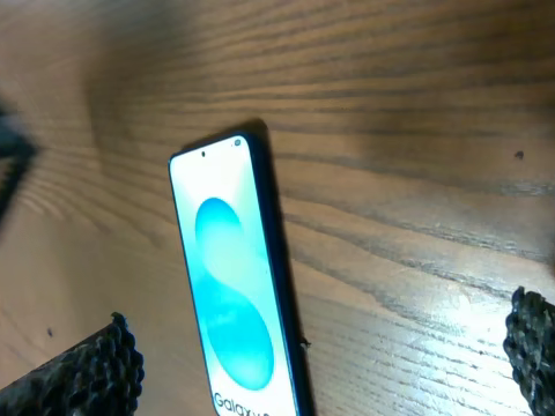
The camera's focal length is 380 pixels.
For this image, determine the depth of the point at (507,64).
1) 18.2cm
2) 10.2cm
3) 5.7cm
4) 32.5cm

2

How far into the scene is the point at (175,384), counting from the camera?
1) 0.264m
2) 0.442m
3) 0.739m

1

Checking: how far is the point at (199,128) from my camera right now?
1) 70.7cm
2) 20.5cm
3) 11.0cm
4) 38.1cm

2

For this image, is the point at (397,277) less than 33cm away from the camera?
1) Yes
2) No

1

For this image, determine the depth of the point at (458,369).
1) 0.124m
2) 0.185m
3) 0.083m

1

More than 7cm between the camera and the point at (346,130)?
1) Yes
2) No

1

